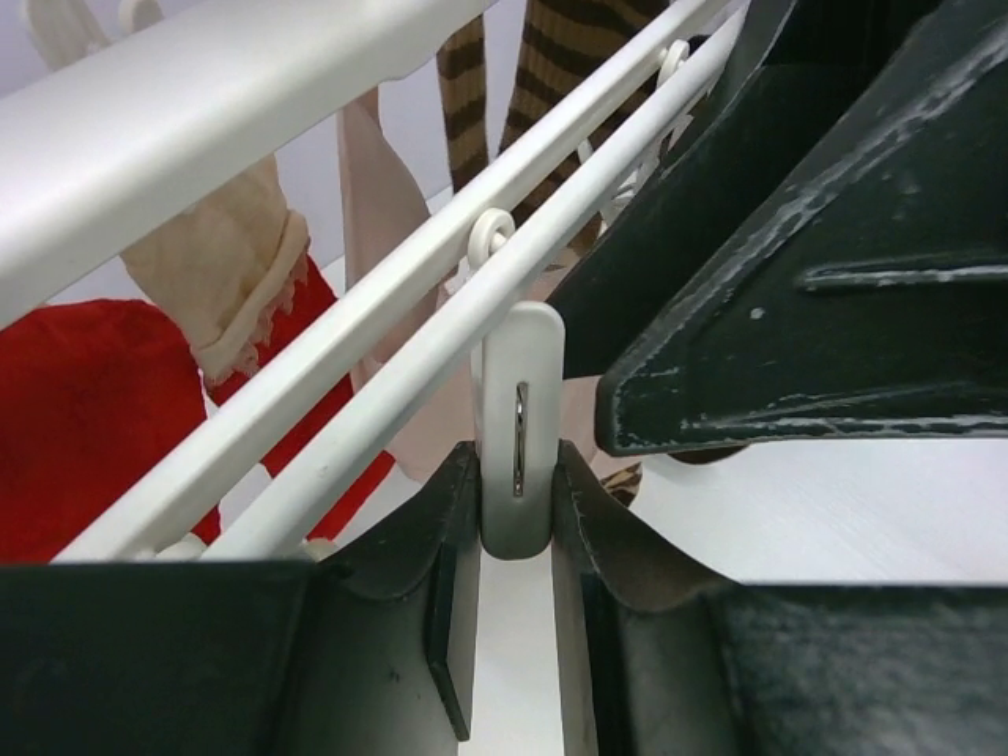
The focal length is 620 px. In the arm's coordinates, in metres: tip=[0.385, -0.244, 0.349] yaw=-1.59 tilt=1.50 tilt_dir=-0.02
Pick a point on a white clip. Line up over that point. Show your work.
White clip: pixel (517, 421)
Going straight down, the gripper lands at: (516, 458)
Offset right in the image ≈ 0.001 m
Offset up in the image ≈ -0.010 m (measured parallel to the ground, though from here the point appears above the landing spot)
Image right, in the arm's axes = (cos(yaw), sin(yaw)) = (cos(-1.59), sin(-1.59)) = (-0.019, -1.000)
Image up, in the arm's axes = (-sin(yaw), cos(yaw)) = (1.000, -0.019)
Move = offset right × image right + offset up × image up = 0.001 × (-0.019, -1.000) + (-0.010) × (1.000, -0.019) = (-0.010, -0.001) m
Target = tip + move = (0.385, -0.244) + (-0.010, -0.001) = (0.375, -0.245) m
Length of the move = √((-0.010)² + (-0.001)²) = 0.010 m
Already lined up (within 0.02 m)? 0.010 < 0.02, so yes
